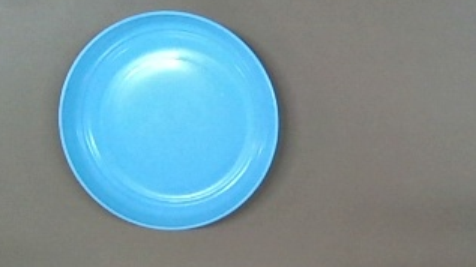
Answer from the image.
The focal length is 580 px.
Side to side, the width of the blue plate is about 0.197 meters.
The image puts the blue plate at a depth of 0.537 meters.
